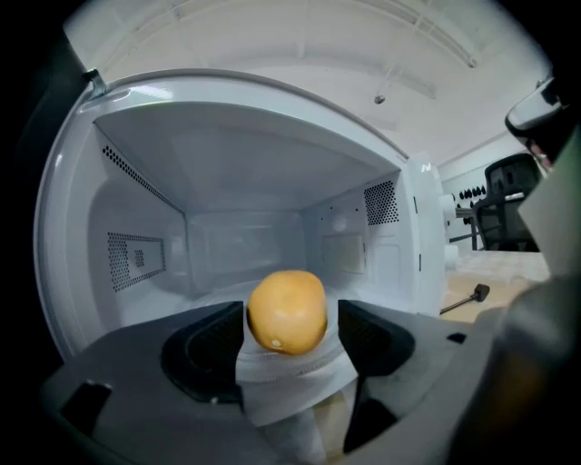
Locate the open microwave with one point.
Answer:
(137, 254)

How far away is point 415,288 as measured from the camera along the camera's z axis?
0.150 meters

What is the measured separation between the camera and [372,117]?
2.508 m

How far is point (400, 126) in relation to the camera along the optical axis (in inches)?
101.30
